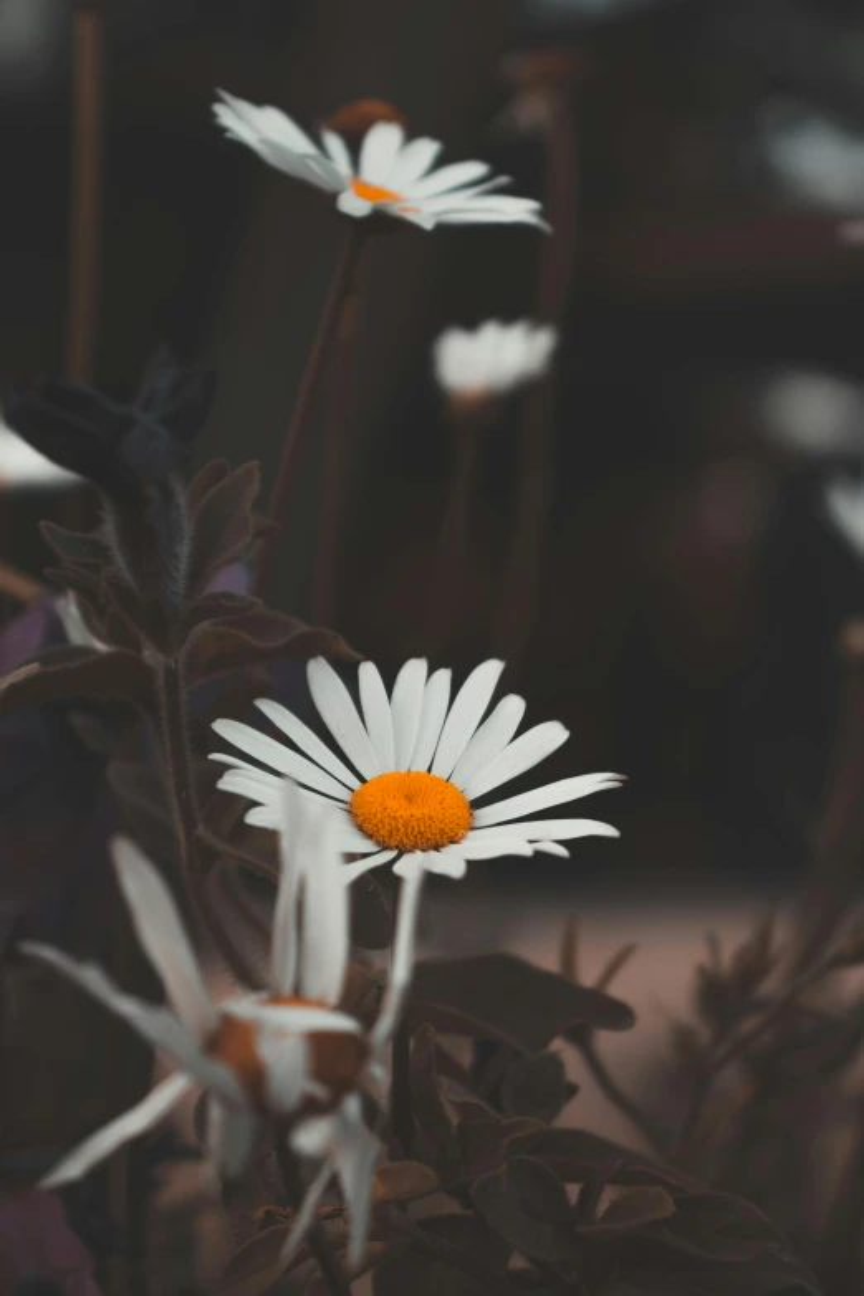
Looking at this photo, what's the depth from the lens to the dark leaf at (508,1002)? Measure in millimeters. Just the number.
256
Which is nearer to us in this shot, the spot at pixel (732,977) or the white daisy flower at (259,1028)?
white daisy flower at (259,1028)
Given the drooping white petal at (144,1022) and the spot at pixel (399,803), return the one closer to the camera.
drooping white petal at (144,1022)
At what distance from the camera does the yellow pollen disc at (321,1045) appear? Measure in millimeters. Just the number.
196
